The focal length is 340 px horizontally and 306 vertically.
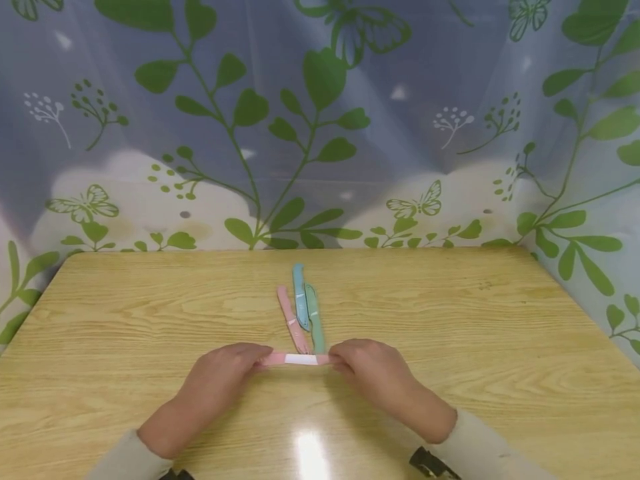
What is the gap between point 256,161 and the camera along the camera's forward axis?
0.55m

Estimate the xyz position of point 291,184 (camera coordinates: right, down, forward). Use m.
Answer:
(-0.050, -0.108, 0.588)

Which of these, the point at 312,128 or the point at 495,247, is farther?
the point at 495,247

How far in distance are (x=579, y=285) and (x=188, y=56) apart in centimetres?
78.7

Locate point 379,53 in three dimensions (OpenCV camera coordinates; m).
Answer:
(0.079, -0.276, 0.449)

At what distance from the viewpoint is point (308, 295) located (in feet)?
2.04

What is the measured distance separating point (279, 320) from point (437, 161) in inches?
16.11

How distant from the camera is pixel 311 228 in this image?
67.9 cm

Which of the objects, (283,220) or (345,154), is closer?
(345,154)

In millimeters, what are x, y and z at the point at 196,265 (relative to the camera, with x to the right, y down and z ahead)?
(-251, 57, 678)

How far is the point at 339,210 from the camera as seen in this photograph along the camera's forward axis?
2.135 ft

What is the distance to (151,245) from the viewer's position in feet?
2.24

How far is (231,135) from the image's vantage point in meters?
0.50

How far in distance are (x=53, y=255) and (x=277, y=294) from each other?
1.426 ft

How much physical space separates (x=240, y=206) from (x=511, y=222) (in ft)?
1.85

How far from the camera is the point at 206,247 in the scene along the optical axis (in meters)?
0.70

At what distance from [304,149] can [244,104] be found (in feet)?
0.37

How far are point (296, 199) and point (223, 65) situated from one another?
26.4 cm

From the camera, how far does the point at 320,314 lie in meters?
0.60

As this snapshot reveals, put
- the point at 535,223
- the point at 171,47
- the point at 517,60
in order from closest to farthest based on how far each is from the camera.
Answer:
the point at 171,47, the point at 517,60, the point at 535,223

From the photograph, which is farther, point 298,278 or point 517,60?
point 298,278

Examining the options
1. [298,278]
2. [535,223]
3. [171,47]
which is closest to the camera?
[171,47]

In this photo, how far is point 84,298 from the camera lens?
58.8cm
